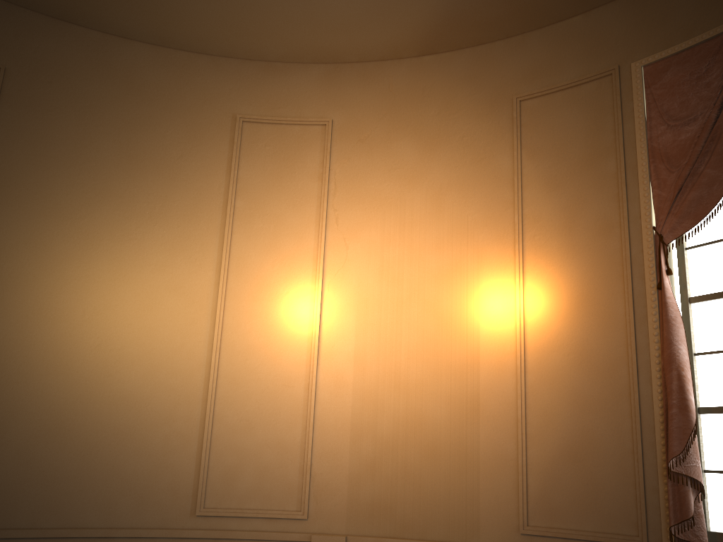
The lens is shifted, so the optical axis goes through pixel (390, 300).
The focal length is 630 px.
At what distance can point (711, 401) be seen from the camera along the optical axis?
339 cm

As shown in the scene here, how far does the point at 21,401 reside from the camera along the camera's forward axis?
3.83m

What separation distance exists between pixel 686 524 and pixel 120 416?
3.35 metres

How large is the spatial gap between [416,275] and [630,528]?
6.52ft

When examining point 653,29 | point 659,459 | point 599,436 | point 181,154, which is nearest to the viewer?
point 659,459

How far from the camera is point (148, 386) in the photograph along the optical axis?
409 cm

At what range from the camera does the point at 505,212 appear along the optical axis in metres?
4.11

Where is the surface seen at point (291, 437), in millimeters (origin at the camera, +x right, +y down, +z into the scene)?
(-646, 905, 4106)

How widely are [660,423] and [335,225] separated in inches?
96.5

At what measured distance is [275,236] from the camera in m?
4.44

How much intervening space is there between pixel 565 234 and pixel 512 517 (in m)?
1.73

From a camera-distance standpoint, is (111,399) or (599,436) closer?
(599,436)

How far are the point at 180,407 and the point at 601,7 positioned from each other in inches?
149

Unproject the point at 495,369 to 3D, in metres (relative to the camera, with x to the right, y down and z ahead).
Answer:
(0.65, 0.43, 3.89)

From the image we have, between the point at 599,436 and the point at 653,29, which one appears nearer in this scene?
the point at 599,436

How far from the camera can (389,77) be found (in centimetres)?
467

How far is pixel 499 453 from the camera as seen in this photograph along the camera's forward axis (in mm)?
3763

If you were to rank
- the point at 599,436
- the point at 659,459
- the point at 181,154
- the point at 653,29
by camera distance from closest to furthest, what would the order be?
the point at 659,459, the point at 599,436, the point at 653,29, the point at 181,154

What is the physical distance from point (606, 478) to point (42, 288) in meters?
3.61

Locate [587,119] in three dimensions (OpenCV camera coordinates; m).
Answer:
(1.24, -1.14, 3.96)

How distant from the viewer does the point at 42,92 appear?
4.24 meters

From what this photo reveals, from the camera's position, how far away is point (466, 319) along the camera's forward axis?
159 inches
